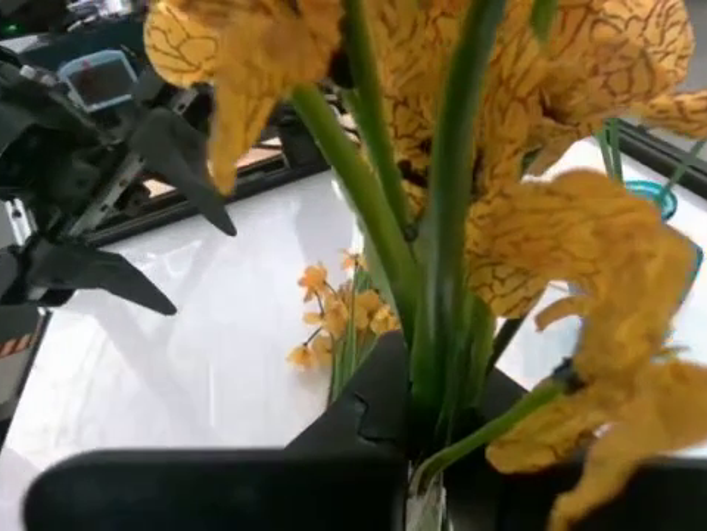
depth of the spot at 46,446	43.4cm.
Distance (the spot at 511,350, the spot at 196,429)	27.2cm.
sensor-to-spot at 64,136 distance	27.8cm.
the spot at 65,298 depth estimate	33.5cm.
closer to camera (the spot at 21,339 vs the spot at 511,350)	The spot at 511,350.
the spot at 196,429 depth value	40.6cm.
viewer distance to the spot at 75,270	29.2cm.
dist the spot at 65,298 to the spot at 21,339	211.0cm.
